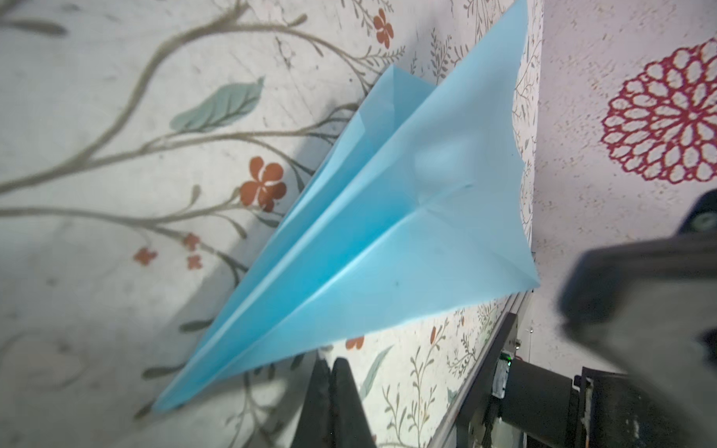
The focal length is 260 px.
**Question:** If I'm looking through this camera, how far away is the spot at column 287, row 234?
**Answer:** I'd estimate 3.2 inches.

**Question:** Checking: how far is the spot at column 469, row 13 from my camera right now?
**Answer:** Estimated at 7.6 inches.

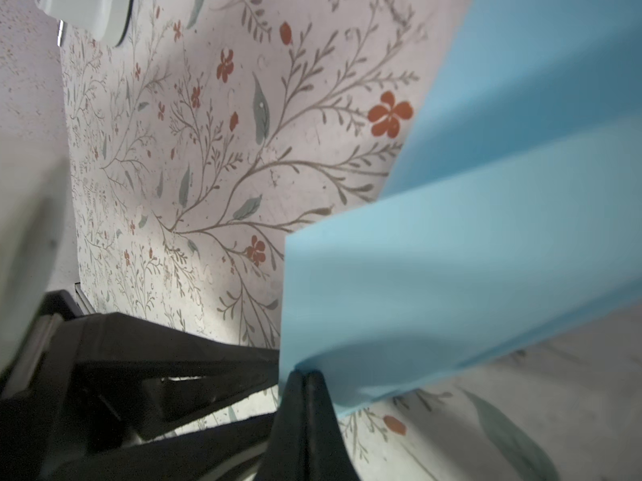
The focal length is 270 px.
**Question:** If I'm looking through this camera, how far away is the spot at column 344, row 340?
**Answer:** I'd estimate 3.5 inches.

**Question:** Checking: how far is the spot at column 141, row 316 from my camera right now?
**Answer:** Estimated at 11.2 inches.

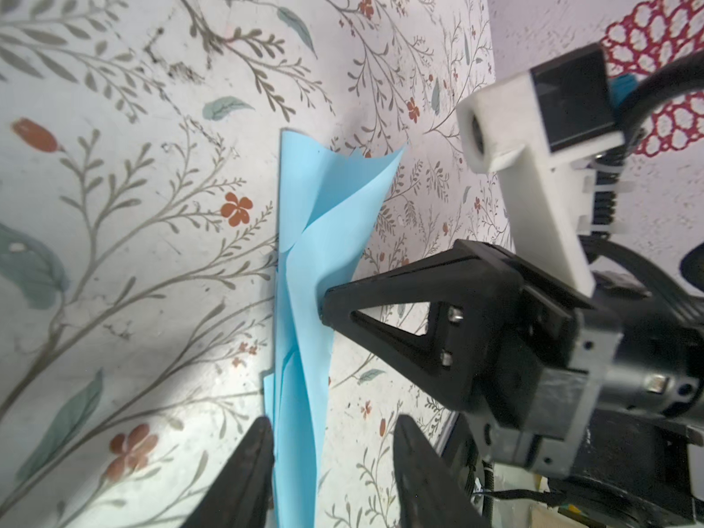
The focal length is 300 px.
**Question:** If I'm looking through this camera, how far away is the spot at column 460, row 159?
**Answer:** I'd estimate 12.8 inches.

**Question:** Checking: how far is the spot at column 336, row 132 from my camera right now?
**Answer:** Estimated at 6.9 inches.

